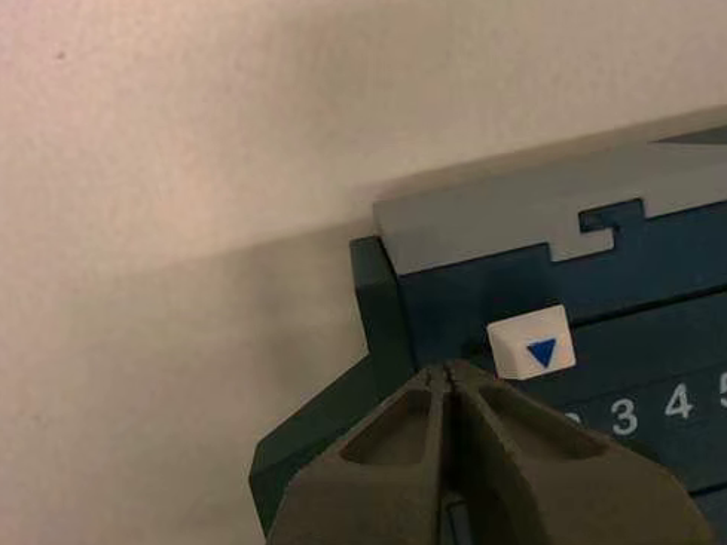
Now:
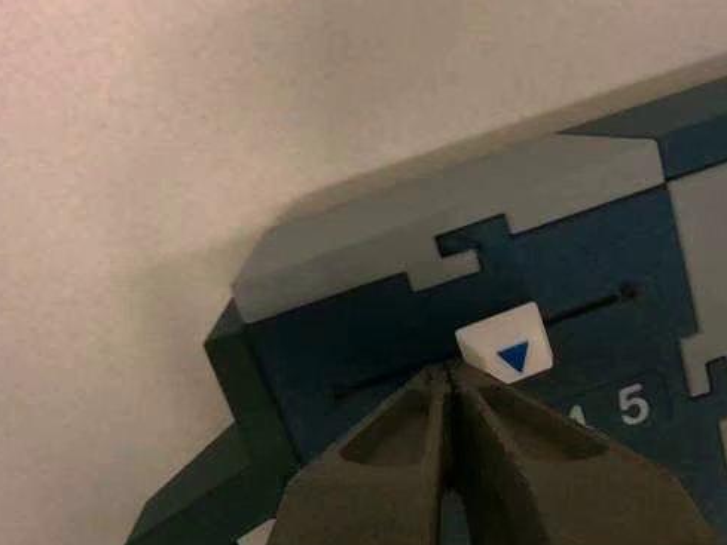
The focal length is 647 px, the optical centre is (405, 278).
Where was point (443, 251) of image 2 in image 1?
[584, 227]
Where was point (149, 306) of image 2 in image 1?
[245, 266]
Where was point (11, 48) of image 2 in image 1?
[152, 6]
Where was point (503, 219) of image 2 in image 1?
[640, 203]
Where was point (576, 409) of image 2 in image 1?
[681, 388]
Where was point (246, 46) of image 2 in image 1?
[371, 30]
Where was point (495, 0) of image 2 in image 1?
[605, 14]
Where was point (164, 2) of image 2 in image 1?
out of view
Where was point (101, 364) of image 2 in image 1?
[192, 318]
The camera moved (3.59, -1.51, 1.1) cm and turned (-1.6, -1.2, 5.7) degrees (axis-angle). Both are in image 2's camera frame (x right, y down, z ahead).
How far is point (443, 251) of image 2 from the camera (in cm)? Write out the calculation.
Match in image 1: (584, 227)
Lens distortion: small
Corrected for the turn = (584, 227) rotated by (1.6, 1.2, -5.7) degrees = (592, 190)
Shift in x = 592 - 443 = 149 px
Pixels from centre = 592 - 405 = 187 px
Depth = (focal length × move right - pixels from centre × move ahead) / shift = (647 × 3.59 - 187 × 1.1) / 149 = (2322.73 - 205.7) / 149 = 2117.03 / 149 = 14.2 cm
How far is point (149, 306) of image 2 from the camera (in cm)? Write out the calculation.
Match in image 1: (245, 266)
Lens distortion: small
Corrected for the turn = (245, 266) rotated by (1.6, 1.2, -5.7) degrees = (258, 263)
Shift in x = 258 - 149 = 109 px
Pixels from centre = 258 - 405 = -147 px
Depth = (focal length × move right - pixels from centre × move ahead) / shift = (647 × 3.59 - (-147) × 1.1) / 109 = (2322.73 - (-161.7)) / 109 = 2484.43 / 109 = 22.8 cm
